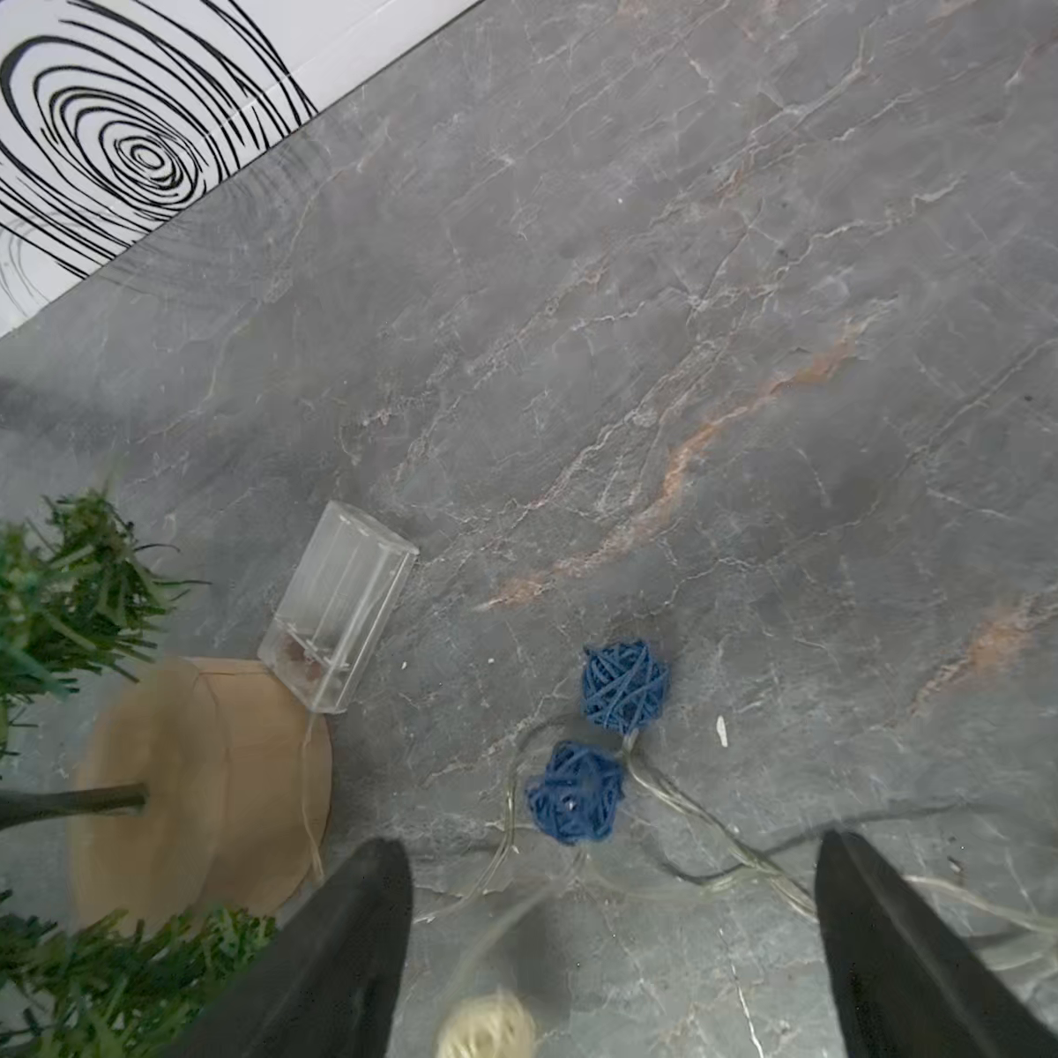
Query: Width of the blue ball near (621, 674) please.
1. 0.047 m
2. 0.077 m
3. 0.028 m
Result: 3. 0.028 m
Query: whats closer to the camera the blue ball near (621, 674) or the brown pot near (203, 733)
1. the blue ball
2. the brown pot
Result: 1. the blue ball
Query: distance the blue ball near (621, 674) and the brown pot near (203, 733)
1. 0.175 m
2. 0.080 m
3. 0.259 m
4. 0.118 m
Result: 1. 0.175 m
